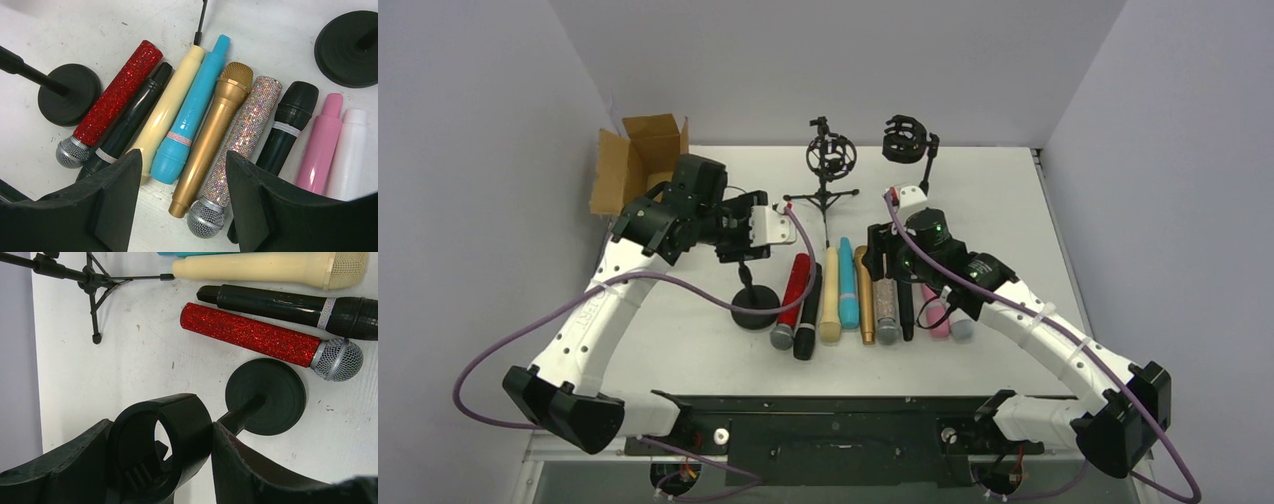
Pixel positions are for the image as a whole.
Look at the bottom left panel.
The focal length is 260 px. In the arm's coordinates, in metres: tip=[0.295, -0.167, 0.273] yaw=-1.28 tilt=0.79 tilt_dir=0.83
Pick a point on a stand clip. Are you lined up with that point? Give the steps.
Stand clip: at (188, 419)
Going straight down, the gripper lands at: (162, 426)
Gap right in the picture ≈ 0.021 m
Gap up in the picture ≈ 0.010 m
Picture right, in the arm's axes = (cos(yaw), sin(yaw)) = (cos(-1.28), sin(-1.28)) = (0.287, -0.958)
Picture up, in the arm's axes = (-sin(yaw), cos(yaw)) = (0.958, 0.287)
Move = gap right · picture right + gap up · picture up = 0.021 · (0.287, -0.958) + 0.010 · (0.958, 0.287) = (0.016, -0.017) m
Goal = tip + move = (0.295, -0.167) + (0.016, -0.017) = (0.311, -0.184) m
Length of the move = √(0.016² + (-0.017)²) = 0.023 m
Lined up (within 0.02 m)? 0.023 ≥ 0.02, so no
